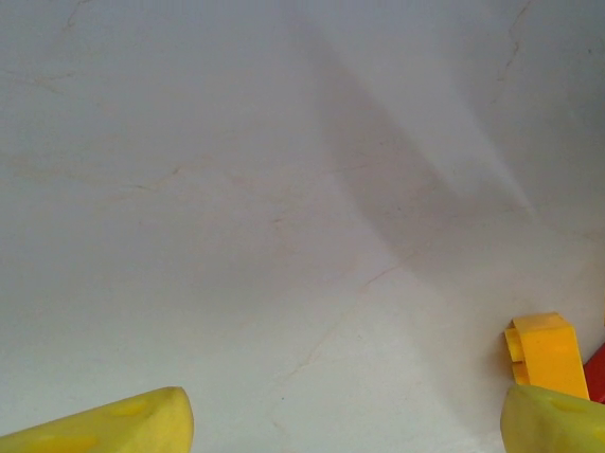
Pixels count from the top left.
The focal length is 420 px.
Pushed sideways the long way to the frame's border, which border does the orange brick at <546, 355> hit, left or right? Left
To grab the orange brick at <546, 355>, should the gripper head right or left in the camera's view? Right
